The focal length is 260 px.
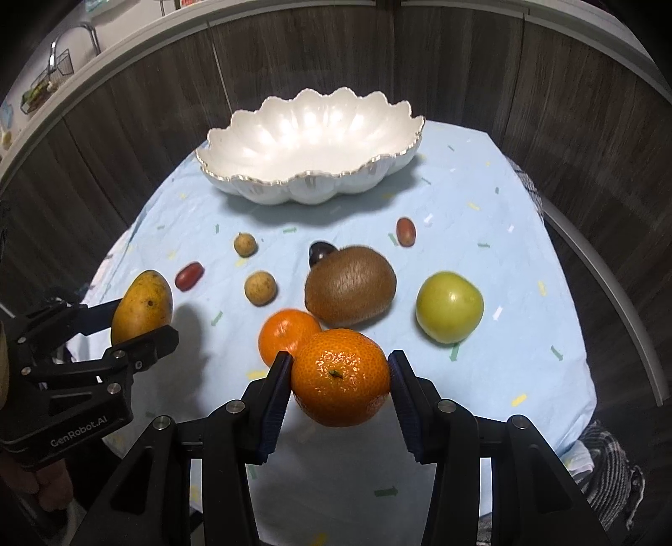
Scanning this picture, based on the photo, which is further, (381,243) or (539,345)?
(381,243)

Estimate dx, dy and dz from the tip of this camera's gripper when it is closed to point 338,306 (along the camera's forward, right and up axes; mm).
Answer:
(31, -2, 25)

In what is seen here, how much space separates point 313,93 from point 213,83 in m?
0.276

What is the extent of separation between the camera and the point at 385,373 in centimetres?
10.2

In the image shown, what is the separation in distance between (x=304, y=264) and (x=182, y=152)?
1.756 feet

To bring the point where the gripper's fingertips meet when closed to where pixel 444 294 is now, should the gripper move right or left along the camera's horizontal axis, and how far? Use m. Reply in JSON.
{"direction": "right", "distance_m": 0.064}

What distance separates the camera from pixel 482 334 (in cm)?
17.3

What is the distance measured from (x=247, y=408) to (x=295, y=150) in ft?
1.177

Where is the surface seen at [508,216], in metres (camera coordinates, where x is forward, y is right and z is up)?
(0.238, 0.190, 0.082)

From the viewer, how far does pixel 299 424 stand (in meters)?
0.152

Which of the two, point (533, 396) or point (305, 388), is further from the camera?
point (533, 396)

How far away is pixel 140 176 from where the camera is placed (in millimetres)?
461

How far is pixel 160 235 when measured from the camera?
0.884 ft

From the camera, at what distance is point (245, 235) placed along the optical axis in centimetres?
22.8

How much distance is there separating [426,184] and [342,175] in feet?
0.417

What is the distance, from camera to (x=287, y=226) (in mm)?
255

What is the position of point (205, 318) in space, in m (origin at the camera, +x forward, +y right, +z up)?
(0.202, -0.116, -0.026)

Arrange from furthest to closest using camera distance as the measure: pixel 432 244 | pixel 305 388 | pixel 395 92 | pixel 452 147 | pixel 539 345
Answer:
pixel 395 92 > pixel 452 147 > pixel 432 244 > pixel 539 345 > pixel 305 388

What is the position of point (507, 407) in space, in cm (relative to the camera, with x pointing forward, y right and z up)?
(14.0, 11.8, -8.3)

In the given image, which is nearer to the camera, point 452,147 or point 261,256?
point 261,256

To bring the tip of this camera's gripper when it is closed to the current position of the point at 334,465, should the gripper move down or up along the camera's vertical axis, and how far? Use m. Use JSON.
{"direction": "down", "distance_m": 0.075}

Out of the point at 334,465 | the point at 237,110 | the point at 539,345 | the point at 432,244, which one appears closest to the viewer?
the point at 334,465

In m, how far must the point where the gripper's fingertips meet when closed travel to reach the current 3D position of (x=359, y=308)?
0.040

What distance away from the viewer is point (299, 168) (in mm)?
306

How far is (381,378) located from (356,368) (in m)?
0.012

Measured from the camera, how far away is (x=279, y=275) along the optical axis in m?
0.221

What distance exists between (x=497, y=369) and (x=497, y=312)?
0.048m
